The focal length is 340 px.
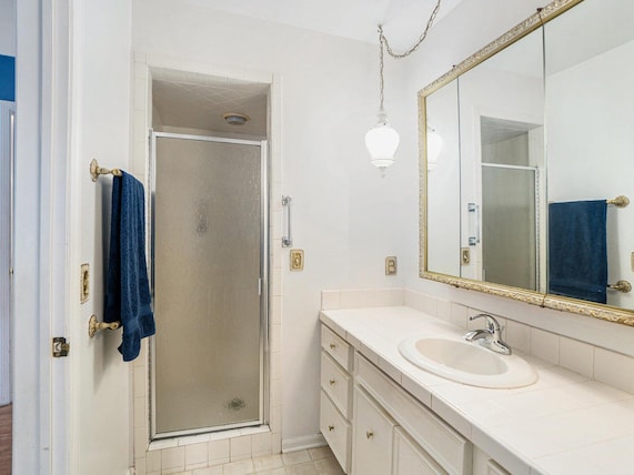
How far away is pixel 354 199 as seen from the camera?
211cm

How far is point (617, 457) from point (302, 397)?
1.62m

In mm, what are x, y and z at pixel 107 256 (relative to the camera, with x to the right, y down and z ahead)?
(-808, 75, 1350)

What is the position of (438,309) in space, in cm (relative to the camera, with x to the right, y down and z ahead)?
(67, 40, 187)

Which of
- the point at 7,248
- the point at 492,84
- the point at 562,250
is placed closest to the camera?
the point at 562,250

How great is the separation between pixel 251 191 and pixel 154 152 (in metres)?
0.56

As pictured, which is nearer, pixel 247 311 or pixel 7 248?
pixel 247 311

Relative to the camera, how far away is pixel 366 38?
2077 mm

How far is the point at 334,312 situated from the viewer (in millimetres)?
2015

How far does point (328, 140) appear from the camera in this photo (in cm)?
205

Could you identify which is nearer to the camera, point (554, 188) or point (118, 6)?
point (554, 188)

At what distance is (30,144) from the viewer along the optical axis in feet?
2.85

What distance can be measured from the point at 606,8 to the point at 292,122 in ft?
4.68

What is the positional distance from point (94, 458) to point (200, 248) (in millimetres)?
1083

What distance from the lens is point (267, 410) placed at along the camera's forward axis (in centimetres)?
208

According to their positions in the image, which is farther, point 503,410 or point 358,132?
point 358,132

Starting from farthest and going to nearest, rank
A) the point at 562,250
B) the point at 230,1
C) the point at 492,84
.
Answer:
1. the point at 230,1
2. the point at 492,84
3. the point at 562,250

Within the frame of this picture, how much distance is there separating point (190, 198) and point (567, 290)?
1853mm

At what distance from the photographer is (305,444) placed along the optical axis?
6.75 ft

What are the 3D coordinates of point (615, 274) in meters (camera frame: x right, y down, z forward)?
(0.90, 0.11, 0.99)

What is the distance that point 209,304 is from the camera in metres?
2.04

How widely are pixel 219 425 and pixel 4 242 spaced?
77.8 inches

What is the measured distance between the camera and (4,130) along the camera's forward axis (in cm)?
239
